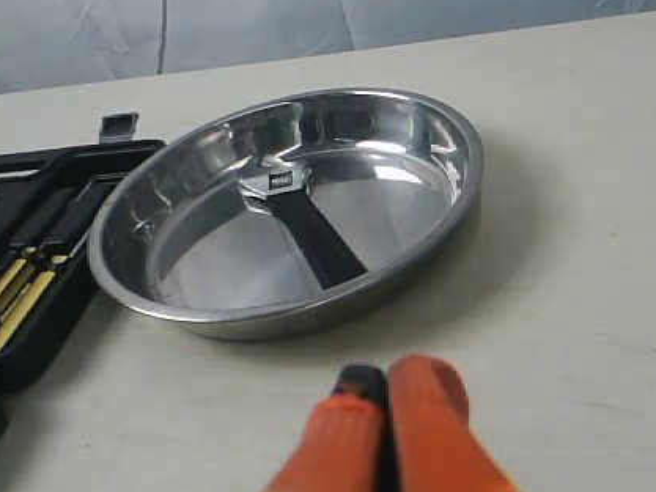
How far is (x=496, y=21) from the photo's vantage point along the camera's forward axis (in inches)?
27.46

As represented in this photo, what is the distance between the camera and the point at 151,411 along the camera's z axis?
0.385 m

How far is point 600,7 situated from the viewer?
664 millimetres

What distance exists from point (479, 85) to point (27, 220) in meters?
0.331

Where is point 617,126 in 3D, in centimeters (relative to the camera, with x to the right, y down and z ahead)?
(18.5, -7.6, 48.2)

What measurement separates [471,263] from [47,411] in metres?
0.227

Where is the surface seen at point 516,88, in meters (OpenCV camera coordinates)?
(0.139, -0.116, 0.561)

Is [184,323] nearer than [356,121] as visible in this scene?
Yes

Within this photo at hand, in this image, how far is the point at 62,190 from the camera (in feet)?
1.846

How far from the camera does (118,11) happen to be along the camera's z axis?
80.2 cm

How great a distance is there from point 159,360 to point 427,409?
1.094 feet

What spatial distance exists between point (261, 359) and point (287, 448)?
6.1 centimetres

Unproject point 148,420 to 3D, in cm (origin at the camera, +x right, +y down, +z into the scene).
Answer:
(-8.4, 8.2, 38.1)

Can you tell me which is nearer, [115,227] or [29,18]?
[115,227]

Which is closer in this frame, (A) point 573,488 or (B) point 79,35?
(A) point 573,488

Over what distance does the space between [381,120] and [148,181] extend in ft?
0.525

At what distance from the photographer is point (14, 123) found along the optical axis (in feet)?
2.413

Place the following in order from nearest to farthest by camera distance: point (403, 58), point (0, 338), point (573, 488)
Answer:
point (573, 488)
point (0, 338)
point (403, 58)

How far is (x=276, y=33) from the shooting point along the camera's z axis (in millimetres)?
767

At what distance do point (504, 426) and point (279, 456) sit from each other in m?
0.097

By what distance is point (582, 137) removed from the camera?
1.584 feet

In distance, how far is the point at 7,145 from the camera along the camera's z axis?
0.693 meters

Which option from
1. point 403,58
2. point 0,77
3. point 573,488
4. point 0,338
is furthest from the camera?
point 0,77
